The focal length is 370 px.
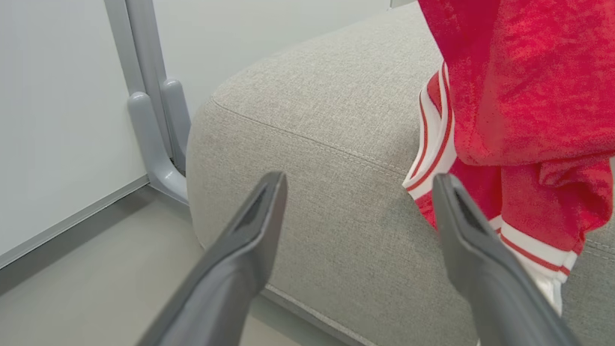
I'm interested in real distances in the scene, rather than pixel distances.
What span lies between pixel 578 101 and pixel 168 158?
70.3 centimetres

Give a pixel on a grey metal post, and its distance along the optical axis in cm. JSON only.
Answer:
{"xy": [142, 57], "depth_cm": 62.8}

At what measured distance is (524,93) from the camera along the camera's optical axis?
17.1cm

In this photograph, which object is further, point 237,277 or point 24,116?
point 24,116

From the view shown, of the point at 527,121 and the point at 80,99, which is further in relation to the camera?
the point at 80,99

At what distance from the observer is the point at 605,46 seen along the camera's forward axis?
0.142 metres

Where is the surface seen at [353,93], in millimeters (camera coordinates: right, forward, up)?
(50, 388, 85)

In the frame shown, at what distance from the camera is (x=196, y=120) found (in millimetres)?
449

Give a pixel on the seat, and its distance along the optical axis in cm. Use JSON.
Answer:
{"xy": [333, 191], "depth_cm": 34.4}

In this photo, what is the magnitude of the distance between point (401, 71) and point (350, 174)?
0.546 ft

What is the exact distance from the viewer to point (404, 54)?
0.468m

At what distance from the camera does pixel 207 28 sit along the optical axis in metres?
0.709

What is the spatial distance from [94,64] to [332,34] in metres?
0.359

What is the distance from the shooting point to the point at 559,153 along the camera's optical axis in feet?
0.534

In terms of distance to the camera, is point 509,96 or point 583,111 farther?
point 509,96

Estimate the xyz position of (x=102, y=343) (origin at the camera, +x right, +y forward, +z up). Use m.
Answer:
(-0.280, 0.530, -0.234)

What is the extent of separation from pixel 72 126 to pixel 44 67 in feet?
0.301

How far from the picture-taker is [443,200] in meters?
0.092

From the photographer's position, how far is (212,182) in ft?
1.422
